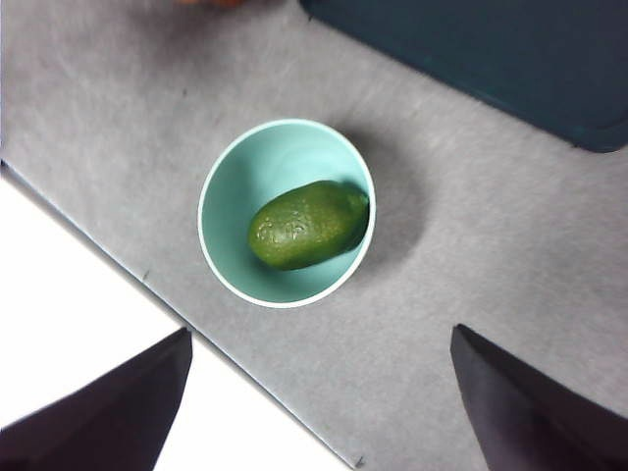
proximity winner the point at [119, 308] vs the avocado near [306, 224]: the avocado near [306, 224]
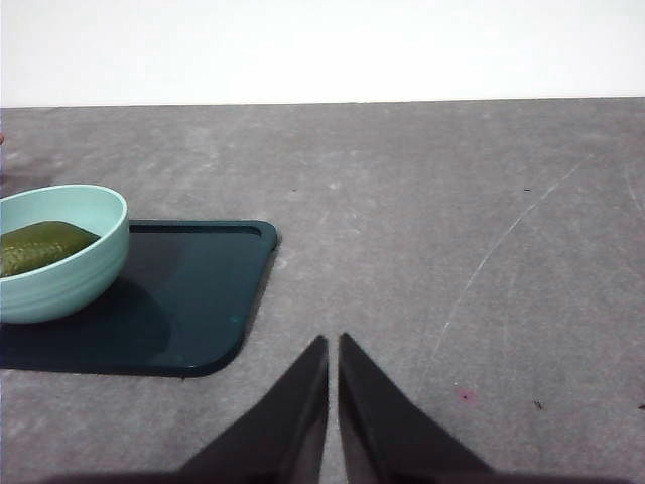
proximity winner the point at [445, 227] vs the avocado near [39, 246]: the avocado near [39, 246]
